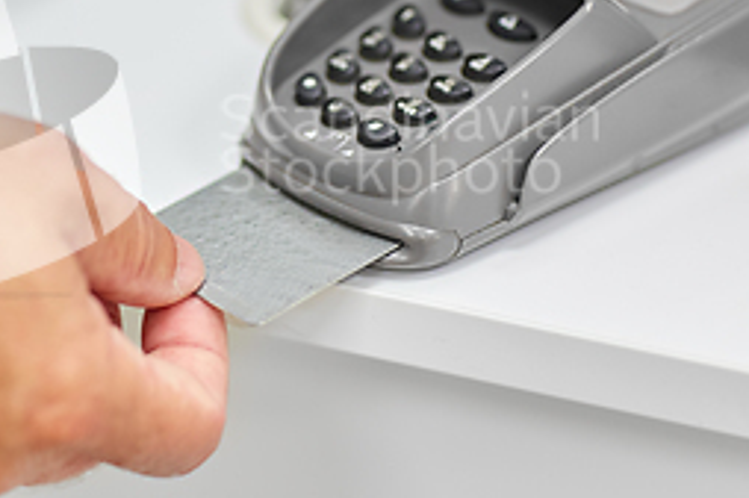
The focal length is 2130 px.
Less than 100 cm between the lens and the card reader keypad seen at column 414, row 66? Yes
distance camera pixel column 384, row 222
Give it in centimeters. Roughly 50.7 cm
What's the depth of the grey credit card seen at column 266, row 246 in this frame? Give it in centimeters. Roughly 51.3 cm
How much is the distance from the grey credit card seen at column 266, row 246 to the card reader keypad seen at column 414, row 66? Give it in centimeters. Roughly 6.0 cm
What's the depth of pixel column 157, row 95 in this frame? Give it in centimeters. Roughly 59.1 cm
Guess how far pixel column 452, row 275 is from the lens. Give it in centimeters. Roughly 51.7 cm
